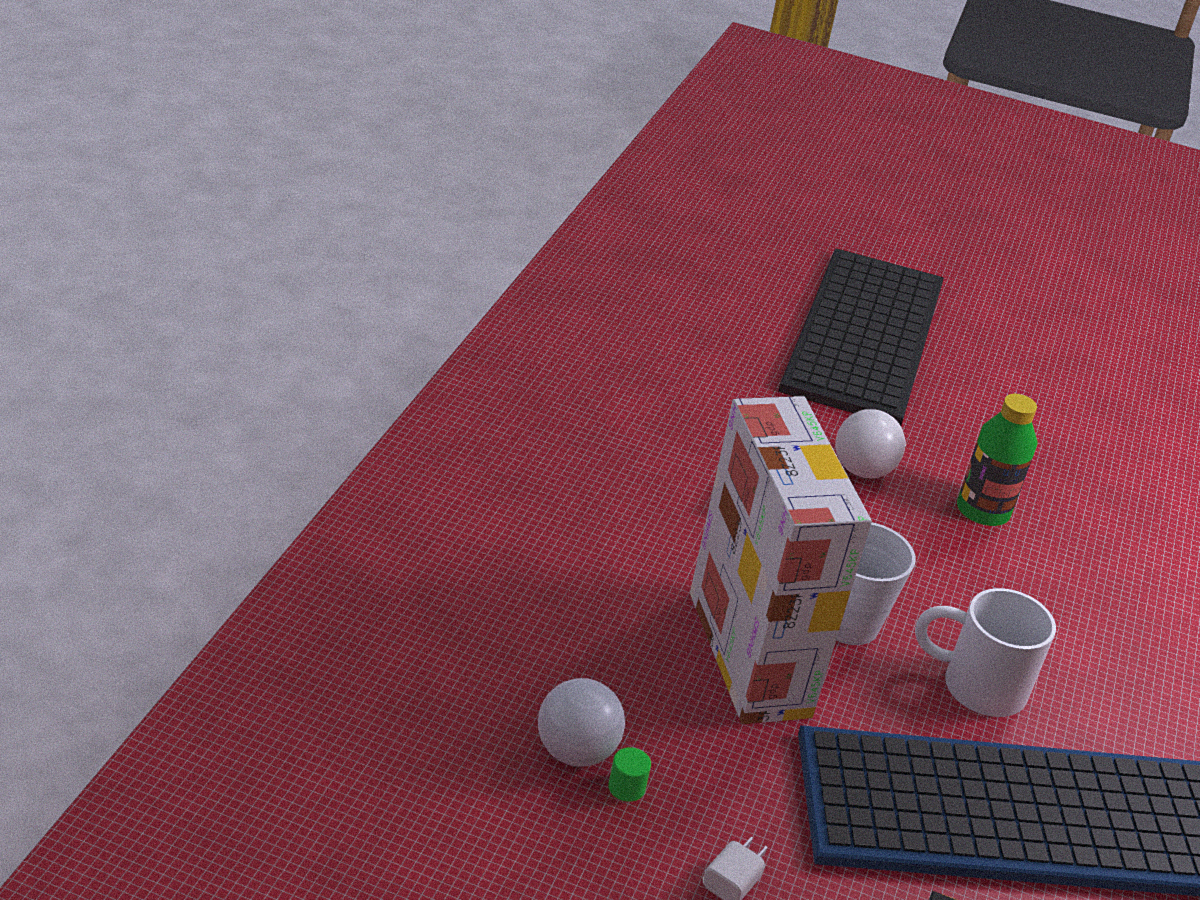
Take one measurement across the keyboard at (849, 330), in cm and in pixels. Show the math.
Real size ≈ 13.0 cm
Opposite edges: (806, 318), (922, 352)
Size in pixels = √((922 − 806)² + (352 − 318)²) = 121 px
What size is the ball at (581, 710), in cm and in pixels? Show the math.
Real size ≈ 6.6 cm
Opposite edges: (581, 678), (581, 766)
Size in pixels = 766 − 678 = 88 px
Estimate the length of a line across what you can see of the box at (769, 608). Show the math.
Real size ≈ 25.5 cm
Opposite edges: (744, 723), (812, 412)
Size in pixels = √((812 − 744)² + (723 − 412)²) = 318 px
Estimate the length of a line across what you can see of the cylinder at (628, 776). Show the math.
Real size ≈ 4.0 cm
Opposite edges: (624, 800), (634, 748)
Size in pixels = √((634 − 624)² + (800 − 748)²) = 53 px
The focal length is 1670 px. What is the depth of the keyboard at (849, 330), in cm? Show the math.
Depth = focal length × real size ÷ size in pixels = 1670 × 13.0 ÷ 121 = 179.4 cm
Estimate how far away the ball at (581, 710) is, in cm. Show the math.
Depth = focal length × real size ÷ size in pixels = 1670 × 6.6 ÷ 88 = 125.2 cm
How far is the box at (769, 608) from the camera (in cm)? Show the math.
Depth = focal length × real size ÷ size in pixels = 1670 × 25.5 ÷ 318 = 133.9 cm
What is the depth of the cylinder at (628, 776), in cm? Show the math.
Depth = focal length × real size ÷ size in pixels = 1670 × 4.0 ÷ 53 = 126.0 cm
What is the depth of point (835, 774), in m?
1.295
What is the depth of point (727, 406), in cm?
169.3
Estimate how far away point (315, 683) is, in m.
1.322
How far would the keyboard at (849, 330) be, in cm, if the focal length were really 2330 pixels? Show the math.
Depth = focal length × real size ÷ size in pixels = 2330 × 13.0 ÷ 121 = 250.3 cm
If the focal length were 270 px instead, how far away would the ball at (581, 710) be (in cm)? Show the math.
Depth = focal length × real size ÷ size in pixels = 270 × 6.6 ÷ 88 = 20.2 cm
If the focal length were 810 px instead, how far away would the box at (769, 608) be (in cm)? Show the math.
Depth = focal length × real size ÷ size in pixels = 810 × 25.5 ÷ 318 = 65.0 cm
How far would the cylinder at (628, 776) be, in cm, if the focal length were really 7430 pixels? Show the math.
Depth = focal length × real size ÷ size in pixels = 7430 × 4.0 ÷ 53 = 560.8 cm
